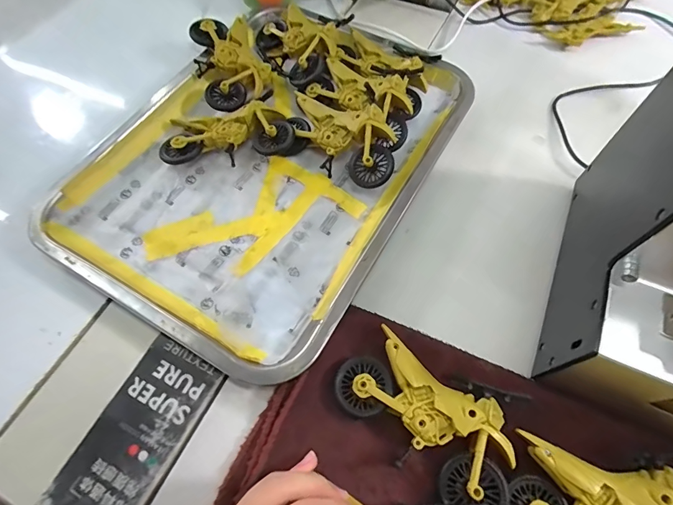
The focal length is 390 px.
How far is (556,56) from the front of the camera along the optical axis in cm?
41.5

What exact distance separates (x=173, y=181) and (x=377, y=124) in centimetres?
18.2

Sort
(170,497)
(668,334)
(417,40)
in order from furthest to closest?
(417,40) → (170,497) → (668,334)

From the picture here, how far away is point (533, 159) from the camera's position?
1.169ft

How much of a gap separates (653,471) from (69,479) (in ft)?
1.147

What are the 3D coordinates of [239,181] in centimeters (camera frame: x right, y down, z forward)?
(-8.4, -6.2, 33.5)

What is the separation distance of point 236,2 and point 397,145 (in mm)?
357

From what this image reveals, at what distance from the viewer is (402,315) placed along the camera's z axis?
284 mm

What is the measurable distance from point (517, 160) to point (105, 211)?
36.5cm

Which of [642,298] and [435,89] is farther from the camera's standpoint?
[435,89]

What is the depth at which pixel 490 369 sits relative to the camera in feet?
0.857

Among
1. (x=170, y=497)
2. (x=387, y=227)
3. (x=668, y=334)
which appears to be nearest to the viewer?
(x=668, y=334)

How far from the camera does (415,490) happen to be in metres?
0.230

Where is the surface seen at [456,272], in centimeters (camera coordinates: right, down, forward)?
(9.4, 1.6, 30.3)

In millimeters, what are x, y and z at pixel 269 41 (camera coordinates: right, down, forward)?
(-73, -227, 416)

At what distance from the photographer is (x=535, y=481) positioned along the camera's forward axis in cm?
22.6

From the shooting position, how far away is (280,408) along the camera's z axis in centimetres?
24.9

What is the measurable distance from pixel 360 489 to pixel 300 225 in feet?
0.629

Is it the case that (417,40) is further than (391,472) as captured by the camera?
Yes

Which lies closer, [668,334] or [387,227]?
[668,334]

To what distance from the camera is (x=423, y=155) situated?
33.4cm

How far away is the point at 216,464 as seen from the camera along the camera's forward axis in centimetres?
24.4
